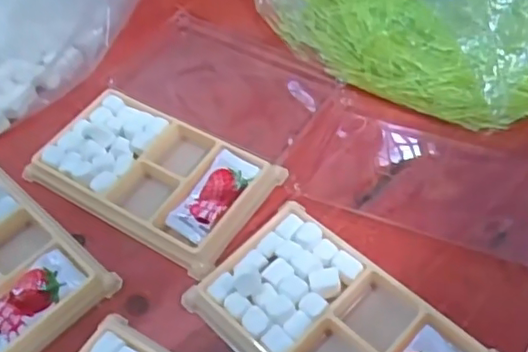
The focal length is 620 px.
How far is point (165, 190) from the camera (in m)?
0.345
